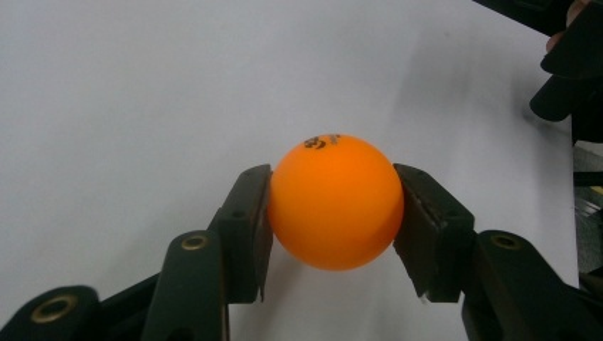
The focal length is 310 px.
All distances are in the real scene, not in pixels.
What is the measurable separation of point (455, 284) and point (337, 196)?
35 millimetres

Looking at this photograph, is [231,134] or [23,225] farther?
[231,134]

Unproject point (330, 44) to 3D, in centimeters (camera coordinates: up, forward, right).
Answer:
(9.2, 22.5, 2.1)

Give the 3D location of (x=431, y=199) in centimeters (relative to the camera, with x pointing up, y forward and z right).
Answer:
(-0.7, 7.3, 3.1)

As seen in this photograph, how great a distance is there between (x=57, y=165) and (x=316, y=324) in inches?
5.18

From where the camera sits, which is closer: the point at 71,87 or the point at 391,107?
the point at 71,87

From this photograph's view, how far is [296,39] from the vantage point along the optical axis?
221 millimetres

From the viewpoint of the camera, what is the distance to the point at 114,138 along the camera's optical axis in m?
0.149

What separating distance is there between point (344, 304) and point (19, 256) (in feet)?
0.416

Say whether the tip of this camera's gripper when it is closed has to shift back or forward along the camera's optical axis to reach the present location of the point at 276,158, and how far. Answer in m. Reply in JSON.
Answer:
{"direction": "forward", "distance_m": 0.049}

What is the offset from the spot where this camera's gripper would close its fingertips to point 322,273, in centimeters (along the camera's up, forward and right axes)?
(-3.7, 2.0, -0.1)

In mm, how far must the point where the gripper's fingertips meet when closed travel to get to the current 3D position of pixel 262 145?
63

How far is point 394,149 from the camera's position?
7.18 inches

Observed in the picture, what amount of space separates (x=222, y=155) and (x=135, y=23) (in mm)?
116

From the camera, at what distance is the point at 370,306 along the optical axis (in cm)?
13.1

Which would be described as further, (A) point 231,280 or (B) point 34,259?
(B) point 34,259

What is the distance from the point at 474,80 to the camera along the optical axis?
0.777ft

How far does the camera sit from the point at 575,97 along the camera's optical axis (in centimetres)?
19.1

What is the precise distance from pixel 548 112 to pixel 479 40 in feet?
0.331

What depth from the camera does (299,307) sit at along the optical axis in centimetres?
12.5

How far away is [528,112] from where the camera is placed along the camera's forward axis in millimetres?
228

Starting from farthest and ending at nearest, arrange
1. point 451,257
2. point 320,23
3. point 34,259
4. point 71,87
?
point 320,23, point 71,87, point 34,259, point 451,257

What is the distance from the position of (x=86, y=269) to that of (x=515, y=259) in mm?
138

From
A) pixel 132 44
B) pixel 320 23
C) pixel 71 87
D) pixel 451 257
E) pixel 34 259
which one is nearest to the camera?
pixel 451 257

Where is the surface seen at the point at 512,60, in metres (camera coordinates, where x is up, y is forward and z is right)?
(0.095, 0.262, 0.181)

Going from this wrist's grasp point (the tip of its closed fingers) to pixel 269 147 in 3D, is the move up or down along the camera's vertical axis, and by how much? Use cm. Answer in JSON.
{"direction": "up", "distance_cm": 2.0}

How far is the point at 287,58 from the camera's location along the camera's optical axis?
0.679 ft
